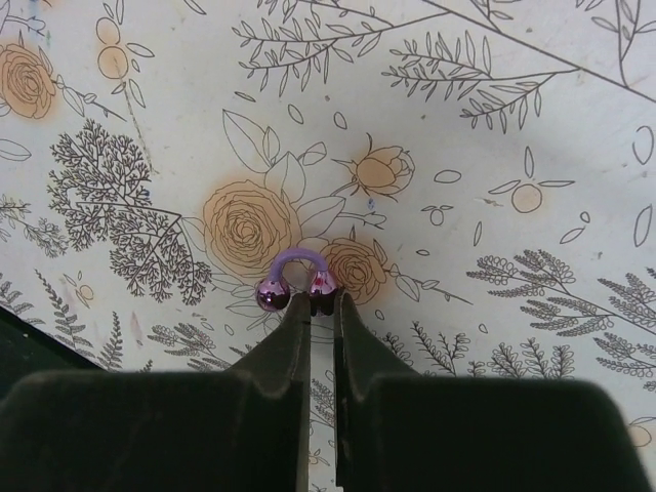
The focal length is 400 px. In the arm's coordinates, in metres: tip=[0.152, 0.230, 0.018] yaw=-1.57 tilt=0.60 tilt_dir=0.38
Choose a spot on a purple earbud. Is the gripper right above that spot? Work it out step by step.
Purple earbud: pixel (272, 294)
Going straight down, the gripper lands at: (329, 294)
Error right in the image ~ -0.018 m
Error up in the image ~ 0.004 m
Image right, in the arm's axes = (cos(yaw), sin(yaw)) = (cos(-1.57), sin(-1.57)) = (0.001, -1.000)
Image up, in the arm's axes = (-sin(yaw), cos(yaw)) = (1.000, 0.001)
Move = error right * image right + error up * image up = -0.018 * (0.001, -1.000) + 0.004 * (1.000, 0.001) = (0.004, 0.018) m
Goal = tip + move = (0.152, 0.230) + (0.004, 0.018) = (0.156, 0.248) m
Distance to move = sqrt(0.004**2 + 0.018**2) = 0.018 m
Lined up (within 0.02 m)? 0.018 < 0.02, so yes
